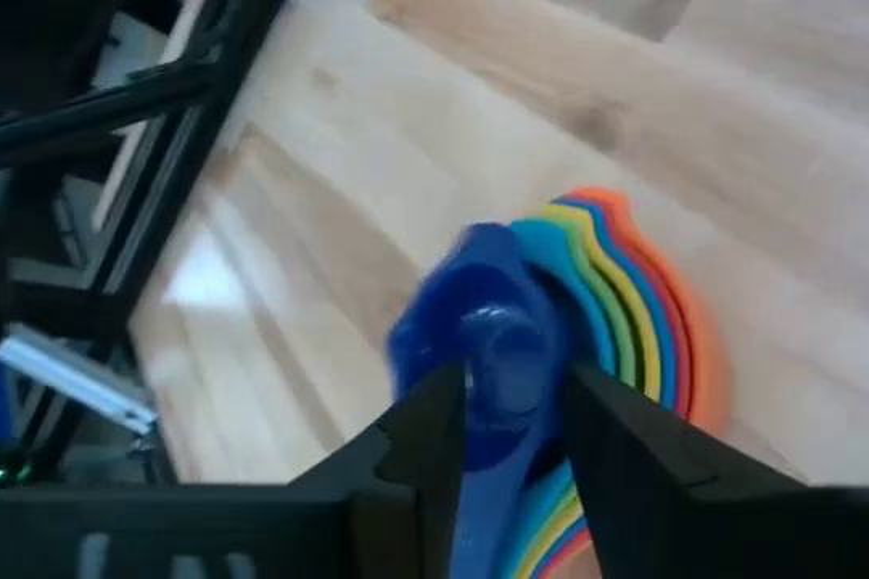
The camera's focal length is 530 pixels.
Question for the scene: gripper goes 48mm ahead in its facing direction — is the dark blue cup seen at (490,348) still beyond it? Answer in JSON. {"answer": false}
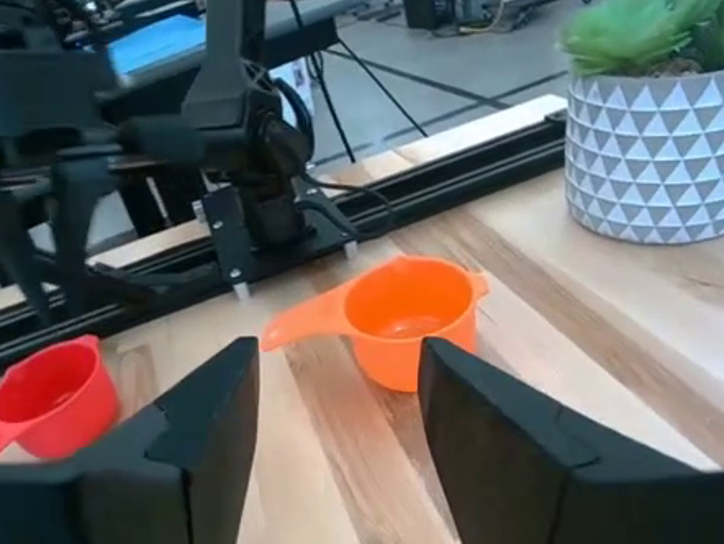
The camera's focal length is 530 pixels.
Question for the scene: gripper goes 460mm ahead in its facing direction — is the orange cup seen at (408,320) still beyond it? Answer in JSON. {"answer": false}
